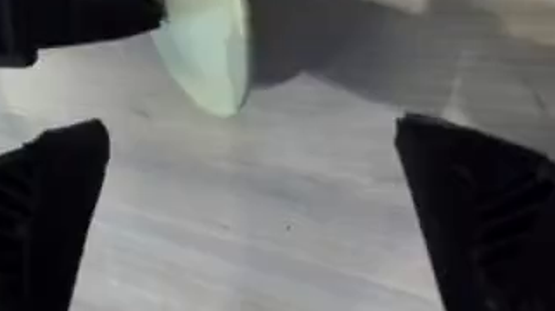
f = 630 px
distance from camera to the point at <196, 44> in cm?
approximately 26 cm
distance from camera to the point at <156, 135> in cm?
approximately 34 cm
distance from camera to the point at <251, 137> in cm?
approximately 31 cm
